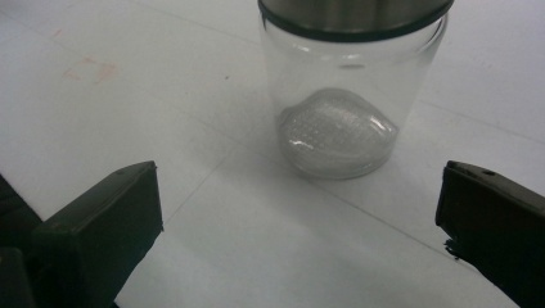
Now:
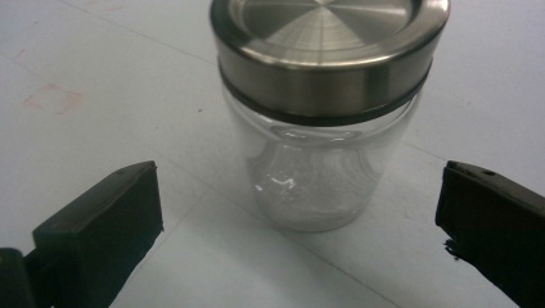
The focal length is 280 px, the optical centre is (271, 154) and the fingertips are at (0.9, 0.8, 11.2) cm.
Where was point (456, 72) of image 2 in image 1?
[478, 38]
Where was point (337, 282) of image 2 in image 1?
[362, 222]
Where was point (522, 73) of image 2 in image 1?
out of view
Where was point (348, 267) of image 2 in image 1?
[373, 209]
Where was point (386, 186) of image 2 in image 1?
[407, 140]
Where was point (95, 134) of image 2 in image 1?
[130, 100]
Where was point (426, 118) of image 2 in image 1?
[446, 80]
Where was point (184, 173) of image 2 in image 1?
[214, 131]
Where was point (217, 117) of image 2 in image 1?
[244, 83]
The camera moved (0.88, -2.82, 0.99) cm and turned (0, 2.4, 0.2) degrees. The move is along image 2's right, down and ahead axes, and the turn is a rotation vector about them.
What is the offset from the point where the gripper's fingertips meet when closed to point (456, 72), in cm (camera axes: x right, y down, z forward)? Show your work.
In image 1: (478, 38)
Lens distortion: small
With the camera's turn undone = (478, 38) rotated by (0, -2.4, -0.2) degrees = (460, 41)
Parallax in y = 41 − 72 = -31 px
Pixels from centre = 41 − 154 = -113 px
Depth = (focal length × move down − pixels from centre × move ahead) ÷ parallax = (280 × (-2.82) − (-113) × 0.99) ÷ (-31) = (-789.6 − (-111.87)) ÷ (-31) = -677.73 ÷ (-31) = 21.9 cm
Right of the camera ≈ 14.7 cm
Down from the camera ≈ -6.5 cm
From the fingertips = (right, down, depth) − fingertips = (14.7, -6.5, 21.9) − (0.9, 0.8, 11.2) = (13.8, -7.3, 10.7) cm
Is that point where the fingertips would close? no
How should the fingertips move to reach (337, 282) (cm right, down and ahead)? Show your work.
In image 1: (362, 222)
Lens distortion: small
With the camera's turn undone = (362, 222) rotated by (0, -2.4, -0.2) degrees = (349, 221)
Parallax in y = 221 − 282 = -61 px
Pixels from centre = 221 − 154 = 67 px
Depth = (focal length × move down − pixels from centre × move ahead) ÷ parallax = (280 × (-2.82) − 67 × 0.99) ÷ (-61) = (-789.6 − 66.33) ÷ (-61) = -855.93 ÷ (-61) = 14.0 cm
Right of the camera = (x − centre x) × depth ÷ focal length = (337 − 271) × 14.0 ÷ 280 = 3.3 cm
Down from the camera = (y − centre y) × depth ÷ focal length = (282 − 154) × 14.0 ÷ 280 = 6.4 cm
From the fingertips = (right, down, depth) − fingertips = (3.3, 6.4, 14.0) − (0.9, 0.8, 11.2) = (2.4, 5.6, 2.8) cm
Is that point where the fingertips would close? no
